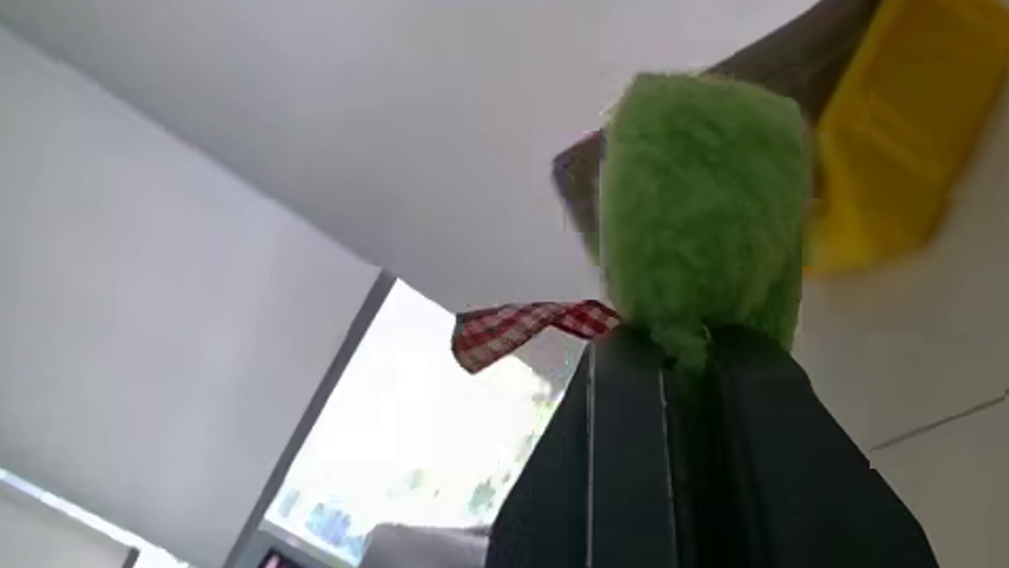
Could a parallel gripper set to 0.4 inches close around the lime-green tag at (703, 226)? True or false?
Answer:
False.
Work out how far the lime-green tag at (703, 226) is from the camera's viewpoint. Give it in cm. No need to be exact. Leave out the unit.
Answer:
9
